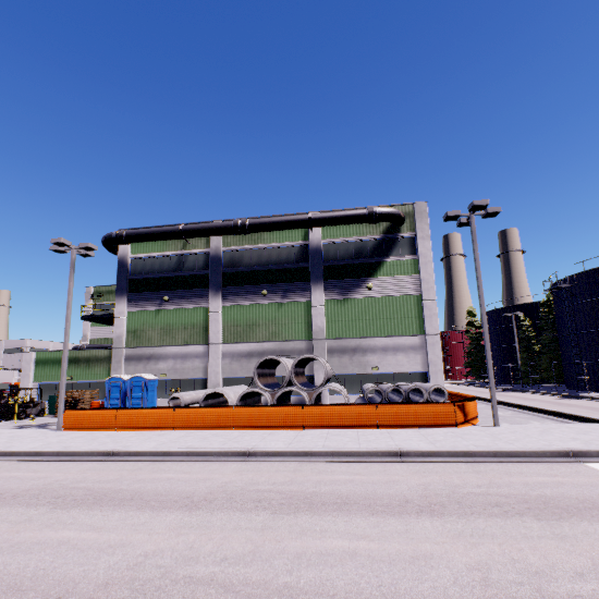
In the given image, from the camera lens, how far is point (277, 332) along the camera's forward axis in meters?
26.2

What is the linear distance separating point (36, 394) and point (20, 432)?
12903 mm

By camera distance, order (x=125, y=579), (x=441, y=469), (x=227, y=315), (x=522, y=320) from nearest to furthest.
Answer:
(x=125, y=579) → (x=441, y=469) → (x=227, y=315) → (x=522, y=320)

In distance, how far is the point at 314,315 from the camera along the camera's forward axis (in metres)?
25.9

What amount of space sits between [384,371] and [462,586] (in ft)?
67.7

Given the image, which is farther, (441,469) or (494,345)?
(494,345)

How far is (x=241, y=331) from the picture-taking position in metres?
26.6

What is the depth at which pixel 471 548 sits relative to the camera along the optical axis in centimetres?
533

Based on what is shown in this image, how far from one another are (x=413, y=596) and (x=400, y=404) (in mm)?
11604

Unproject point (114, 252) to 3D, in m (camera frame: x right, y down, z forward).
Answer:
(-15.81, -3.99, 29.97)

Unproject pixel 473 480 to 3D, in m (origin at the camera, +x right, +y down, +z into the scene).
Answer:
(4.37, 4.58, 8.60)

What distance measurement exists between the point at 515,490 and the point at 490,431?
6.60 meters

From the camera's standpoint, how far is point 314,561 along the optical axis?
16.6 ft

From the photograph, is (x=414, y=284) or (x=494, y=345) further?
(x=494, y=345)

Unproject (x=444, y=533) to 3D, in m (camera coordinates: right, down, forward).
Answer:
(2.51, 4.05, 5.86)

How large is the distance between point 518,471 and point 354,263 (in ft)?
61.7

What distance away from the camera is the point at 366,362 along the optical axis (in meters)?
24.9

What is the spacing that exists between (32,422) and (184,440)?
16.4m

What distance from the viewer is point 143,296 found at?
2832cm

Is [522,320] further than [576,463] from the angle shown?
Yes

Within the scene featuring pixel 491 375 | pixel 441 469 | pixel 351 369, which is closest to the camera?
pixel 441 469

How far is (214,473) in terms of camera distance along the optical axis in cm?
995

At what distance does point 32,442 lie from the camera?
1434 centimetres
